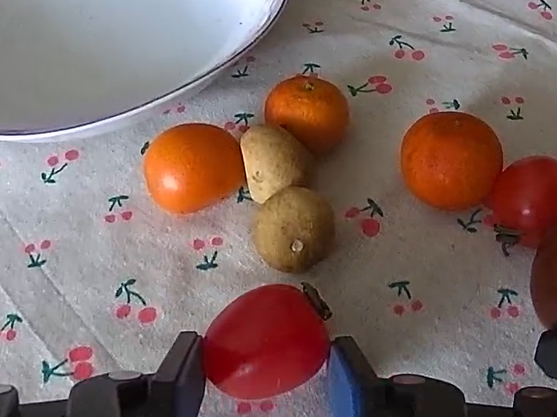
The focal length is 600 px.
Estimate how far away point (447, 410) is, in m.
0.092
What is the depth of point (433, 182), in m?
0.185
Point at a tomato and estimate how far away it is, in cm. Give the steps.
Position in the image: (268, 342)
Opposite edges: (236, 299), (290, 391)
Size in pixels = sqrt((290 - 236)**2 + (391 - 299)**2) = 107 px
Real size ~ 2.8 cm
Depth = focal length * real size / size in pixels = 600 * 2.8 / 107 = 15.7 cm
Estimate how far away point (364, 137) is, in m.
0.222
